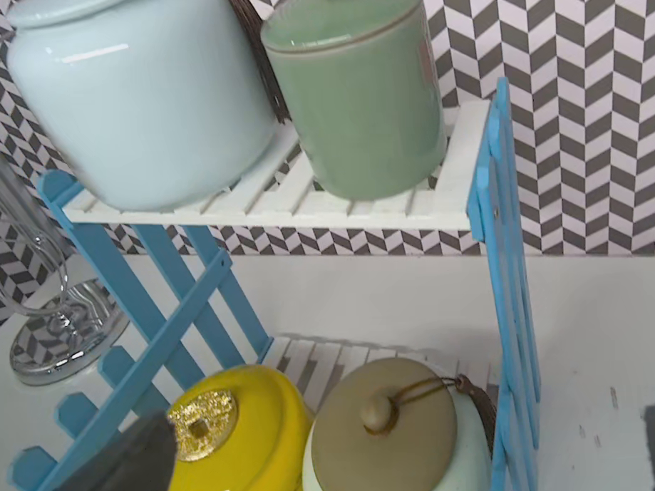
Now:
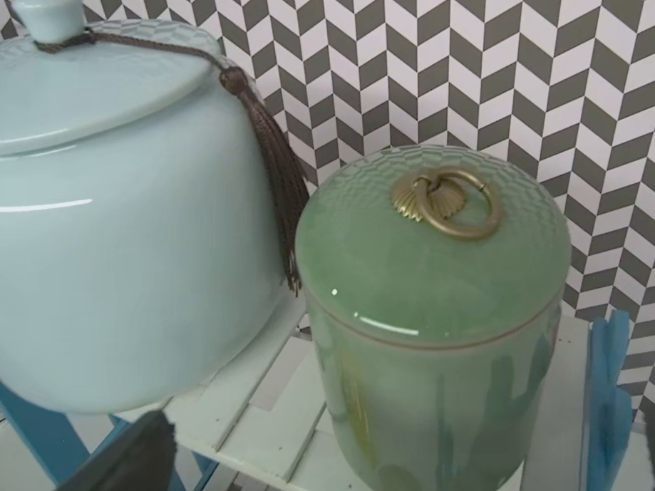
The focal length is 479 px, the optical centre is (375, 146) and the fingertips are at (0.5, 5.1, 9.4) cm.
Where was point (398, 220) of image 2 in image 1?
out of view
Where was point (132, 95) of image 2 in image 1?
out of view
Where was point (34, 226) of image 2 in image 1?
[97, 62]
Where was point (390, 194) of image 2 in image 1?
out of view
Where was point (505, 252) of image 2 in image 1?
out of view
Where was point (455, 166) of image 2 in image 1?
out of view
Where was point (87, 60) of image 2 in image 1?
out of view
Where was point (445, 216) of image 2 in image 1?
out of view
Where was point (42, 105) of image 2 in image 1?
out of view
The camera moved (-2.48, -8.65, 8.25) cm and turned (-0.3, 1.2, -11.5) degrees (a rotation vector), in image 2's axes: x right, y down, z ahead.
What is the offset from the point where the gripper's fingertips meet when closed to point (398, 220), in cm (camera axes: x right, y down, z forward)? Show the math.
Match in image 1: out of view, so can't triangulate
Depth ~ 13.4 cm
Right of the camera ~ 0.6 cm
Down from the camera ~ 1.9 cm
Offset = (right, down, depth) - fingertips = (0.6, 1.9, 13.4) - (0.5, 5.1, 9.4) = (0.1, -3.2, 4.0) cm
Between the fingers? no
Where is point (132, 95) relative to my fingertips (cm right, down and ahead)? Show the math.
Match in image 1: out of view, so can't triangulate
Depth ~ 15.5 cm
Right of the camera ~ -7.9 cm
Down from the camera ~ -1.5 cm
Offset = (right, down, depth) - fingertips = (-7.9, -1.5, 15.5) - (0.5, 5.1, 9.4) = (-8.4, -6.6, 6.1) cm
Between the fingers? no
